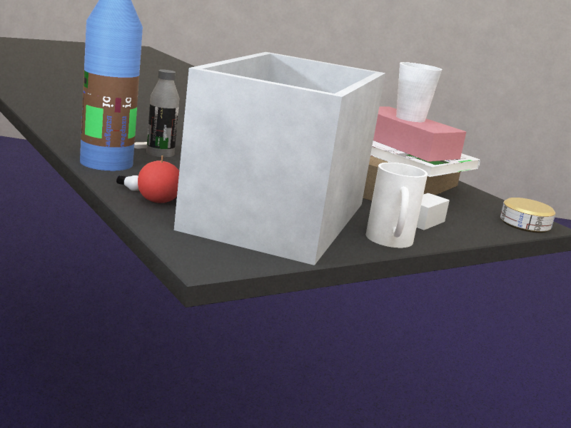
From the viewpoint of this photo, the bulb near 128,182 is 43.4 inches away.
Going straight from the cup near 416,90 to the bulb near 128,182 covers 20.3 inches.
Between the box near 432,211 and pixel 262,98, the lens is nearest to pixel 262,98.
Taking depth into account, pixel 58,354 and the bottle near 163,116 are 48.0 inches apart.
